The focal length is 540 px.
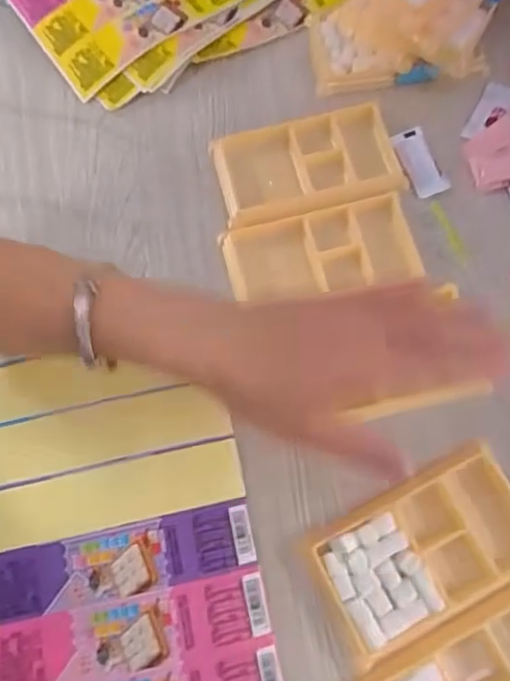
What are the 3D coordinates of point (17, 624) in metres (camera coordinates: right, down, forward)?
(-0.142, 0.170, 0.322)

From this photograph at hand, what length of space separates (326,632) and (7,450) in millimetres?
230

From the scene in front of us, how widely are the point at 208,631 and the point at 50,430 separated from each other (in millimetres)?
158

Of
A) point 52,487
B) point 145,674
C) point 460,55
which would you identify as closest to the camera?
point 145,674

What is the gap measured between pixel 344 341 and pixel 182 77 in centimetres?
29.9

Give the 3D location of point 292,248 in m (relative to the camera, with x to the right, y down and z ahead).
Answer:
(0.028, -0.067, 0.394)

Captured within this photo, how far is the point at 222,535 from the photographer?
1.080 ft

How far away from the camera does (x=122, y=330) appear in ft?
0.90

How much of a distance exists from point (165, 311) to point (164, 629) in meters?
0.19

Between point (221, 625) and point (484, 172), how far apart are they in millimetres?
364

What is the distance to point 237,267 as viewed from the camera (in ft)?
1.32

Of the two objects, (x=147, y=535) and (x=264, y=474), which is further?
(x=264, y=474)

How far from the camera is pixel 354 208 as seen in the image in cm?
39.8

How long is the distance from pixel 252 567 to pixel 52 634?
0.12m

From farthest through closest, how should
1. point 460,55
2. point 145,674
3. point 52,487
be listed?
point 460,55 → point 52,487 → point 145,674

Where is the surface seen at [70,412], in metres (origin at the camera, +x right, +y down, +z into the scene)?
(-0.121, 0.047, 0.353)

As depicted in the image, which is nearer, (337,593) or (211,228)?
(337,593)

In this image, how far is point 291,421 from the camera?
272mm

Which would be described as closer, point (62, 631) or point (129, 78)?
point (62, 631)

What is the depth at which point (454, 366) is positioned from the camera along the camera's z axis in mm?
271

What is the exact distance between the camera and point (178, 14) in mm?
448

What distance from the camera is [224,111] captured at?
0.45 meters

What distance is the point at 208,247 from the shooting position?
1.327ft
